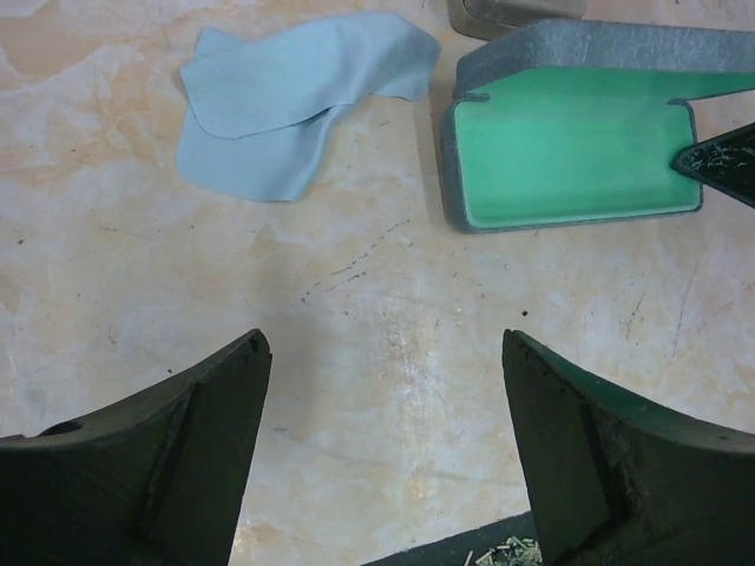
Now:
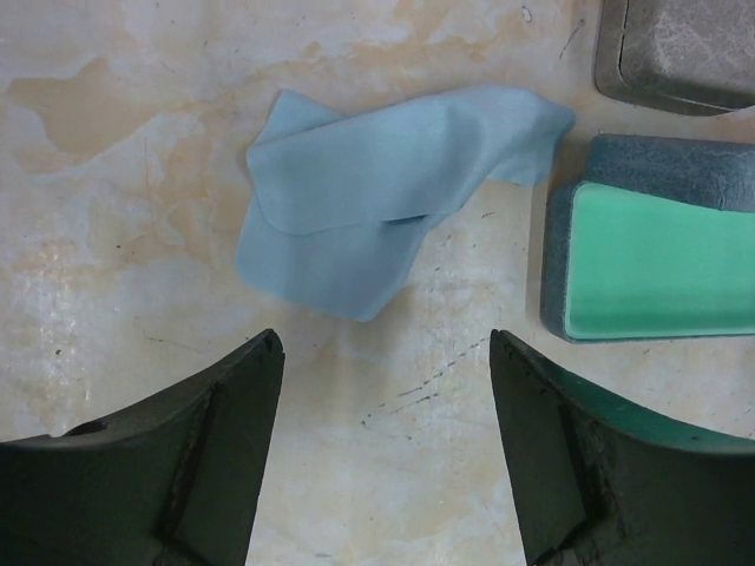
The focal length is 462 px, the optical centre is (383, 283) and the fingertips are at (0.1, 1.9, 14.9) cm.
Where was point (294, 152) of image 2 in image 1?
[219, 67]
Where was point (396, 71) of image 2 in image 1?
[295, 15]
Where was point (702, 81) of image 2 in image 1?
[521, 3]
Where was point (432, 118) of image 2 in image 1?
[324, 34]
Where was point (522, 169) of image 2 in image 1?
[405, 85]
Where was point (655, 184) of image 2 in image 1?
[497, 70]
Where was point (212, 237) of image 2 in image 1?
[156, 142]
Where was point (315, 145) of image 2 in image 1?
[236, 61]
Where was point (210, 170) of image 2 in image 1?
[150, 88]
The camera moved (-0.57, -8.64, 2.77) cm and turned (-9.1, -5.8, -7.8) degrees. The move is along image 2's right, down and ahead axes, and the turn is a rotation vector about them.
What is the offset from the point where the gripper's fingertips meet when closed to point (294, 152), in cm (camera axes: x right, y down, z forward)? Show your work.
Same point in image 1: (219, 67)
Lens distortion: small
Without the rotation = (219, 67) rotated by (9.1, 5.8, 7.8) degrees = (295, -42)
Disparity in y = -42 - 152 = -194 px
Pixels from centre = -42 - 283 = -325 px
Depth = (focal length * move down - pixels from centre * move ahead) / disparity = (462 * (-8.64) - (-325) * 2.77) / (-194) = (-3991.68 - (-900.25)) / (-194) = -3091.43 / (-194) = 15.9 cm
Right of the camera = (x - centre x) * depth / focal length = (294 - 383) * 15.9 / 462 = -3.1 cm
Down from the camera = (y - centre y) * depth / focal length = (152 - 283) * 15.9 / 462 = -4.5 cm
Offset = (right, down, depth) - fingertips = (-3.1, -4.5, 15.9) - (0.1, 1.9, 14.9) = (-3.2, -6.4, 1.0) cm
Is that point where the fingertips would close? no
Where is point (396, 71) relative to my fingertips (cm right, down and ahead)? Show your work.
Same point in image 1: (295, 15)
Lens distortion: small
Without the rotation = (295, 15) rotated by (9.1, 5.8, 7.8) degrees = (381, -98)
Disparity in y = -98 - 71 = -169 px
Pixels from centre = -98 - 283 = -381 px
Depth = (focal length * move down - pixels from centre * move ahead) / disparity = (462 * (-8.64) - (-381) * 2.77) / (-169) = (-3991.68 - (-1055.37)) / (-169) = -2936.31 / (-169) = 17.4 cm
Right of the camera = (x - centre x) * depth / focal length = (396 - 383) * 17.4 / 462 = 0.5 cm
Down from the camera = (y - centre y) * depth / focal length = (71 - 283) * 17.4 / 462 = -8.0 cm
Offset = (right, down, depth) - fingertips = (0.5, -8.0, 17.4) - (0.1, 1.9, 14.9) = (0.4, -9.9, 2.5) cm
Is that point where the fingertips would close? no
